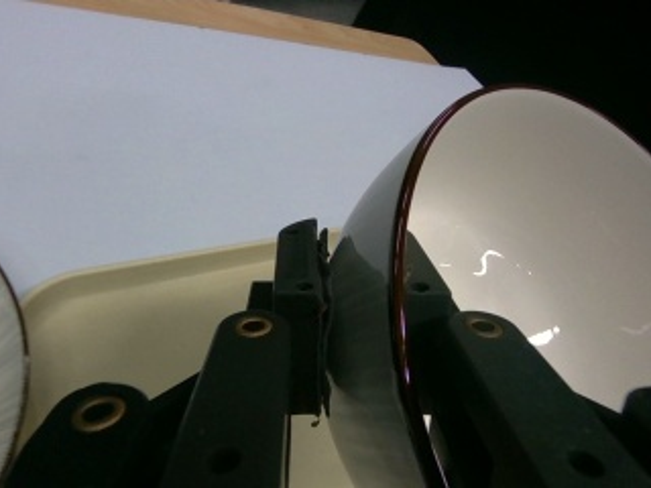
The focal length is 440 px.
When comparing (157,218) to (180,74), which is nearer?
(157,218)

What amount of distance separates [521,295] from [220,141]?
0.702 ft

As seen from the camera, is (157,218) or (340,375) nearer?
(340,375)

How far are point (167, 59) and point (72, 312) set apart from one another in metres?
0.223

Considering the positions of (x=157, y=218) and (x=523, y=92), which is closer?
(x=523, y=92)

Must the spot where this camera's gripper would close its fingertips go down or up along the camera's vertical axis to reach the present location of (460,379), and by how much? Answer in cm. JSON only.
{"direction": "down", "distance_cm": 1.7}

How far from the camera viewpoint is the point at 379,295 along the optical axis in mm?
79

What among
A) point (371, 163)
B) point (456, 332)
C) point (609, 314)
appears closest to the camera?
point (456, 332)

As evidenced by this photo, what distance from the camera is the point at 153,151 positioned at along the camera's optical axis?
267mm

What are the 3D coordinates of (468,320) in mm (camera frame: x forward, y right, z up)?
(72, 23, -12)

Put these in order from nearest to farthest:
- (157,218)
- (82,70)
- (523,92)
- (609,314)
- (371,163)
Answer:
(523,92) < (609,314) < (157,218) < (82,70) < (371,163)

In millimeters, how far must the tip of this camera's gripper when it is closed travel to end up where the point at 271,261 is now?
145

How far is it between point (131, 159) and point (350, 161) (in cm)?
17.1

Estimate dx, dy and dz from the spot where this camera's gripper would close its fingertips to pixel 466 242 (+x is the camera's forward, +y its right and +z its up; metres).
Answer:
(0.059, 0.050, 0.002)

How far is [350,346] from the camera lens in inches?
3.33

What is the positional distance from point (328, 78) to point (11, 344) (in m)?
0.362

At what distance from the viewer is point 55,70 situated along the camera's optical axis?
10.60 inches

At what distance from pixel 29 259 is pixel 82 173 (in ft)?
0.198

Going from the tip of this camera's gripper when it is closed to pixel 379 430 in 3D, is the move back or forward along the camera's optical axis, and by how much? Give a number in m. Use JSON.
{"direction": "back", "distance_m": 0.037}

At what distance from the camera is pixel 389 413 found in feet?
0.235

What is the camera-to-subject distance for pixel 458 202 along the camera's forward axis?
16.6 cm

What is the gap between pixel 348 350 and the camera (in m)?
0.085

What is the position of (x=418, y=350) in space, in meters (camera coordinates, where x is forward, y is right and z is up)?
(0.076, 0.016, -0.018)

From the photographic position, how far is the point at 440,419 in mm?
68

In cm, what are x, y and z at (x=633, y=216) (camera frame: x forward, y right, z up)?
(15.8, 10.6, 0.9)

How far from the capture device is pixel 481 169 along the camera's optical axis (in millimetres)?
156

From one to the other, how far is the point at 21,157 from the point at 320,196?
0.181 metres
